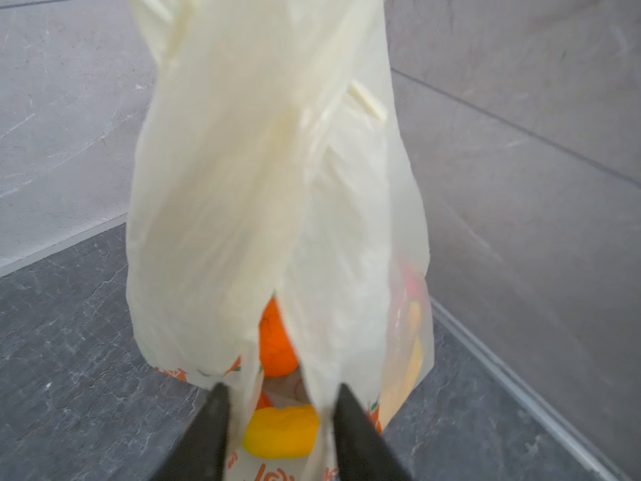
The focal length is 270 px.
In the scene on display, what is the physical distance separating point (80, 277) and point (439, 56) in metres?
0.46

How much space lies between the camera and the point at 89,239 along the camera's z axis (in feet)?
1.08

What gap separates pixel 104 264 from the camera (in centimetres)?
31.2

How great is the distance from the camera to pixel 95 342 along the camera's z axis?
0.849ft

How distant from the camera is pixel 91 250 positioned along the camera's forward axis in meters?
0.32

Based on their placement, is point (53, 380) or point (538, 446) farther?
point (538, 446)

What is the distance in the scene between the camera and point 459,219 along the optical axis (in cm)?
33.5

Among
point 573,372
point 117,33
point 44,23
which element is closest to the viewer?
point 44,23

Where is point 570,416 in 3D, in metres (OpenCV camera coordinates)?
(0.274, 0.183, 0.343)

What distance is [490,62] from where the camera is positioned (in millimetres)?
253

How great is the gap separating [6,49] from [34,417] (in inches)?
12.69

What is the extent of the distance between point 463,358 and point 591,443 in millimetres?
161

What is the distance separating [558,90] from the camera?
0.23 metres

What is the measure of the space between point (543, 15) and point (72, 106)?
0.44m

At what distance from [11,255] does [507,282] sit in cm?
60.2

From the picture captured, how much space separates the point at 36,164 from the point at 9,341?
7.38 inches

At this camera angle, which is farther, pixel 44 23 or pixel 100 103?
pixel 100 103

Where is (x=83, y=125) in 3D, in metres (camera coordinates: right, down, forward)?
(-0.281, -0.129, 0.281)

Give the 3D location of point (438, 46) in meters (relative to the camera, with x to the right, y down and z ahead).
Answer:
(0.108, -0.171, 0.272)

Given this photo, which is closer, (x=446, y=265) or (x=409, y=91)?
(x=409, y=91)

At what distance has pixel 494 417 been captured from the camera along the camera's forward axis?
0.29m

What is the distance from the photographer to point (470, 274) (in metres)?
0.36

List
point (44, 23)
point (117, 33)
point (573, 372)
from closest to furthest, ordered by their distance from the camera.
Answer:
1. point (44, 23)
2. point (117, 33)
3. point (573, 372)
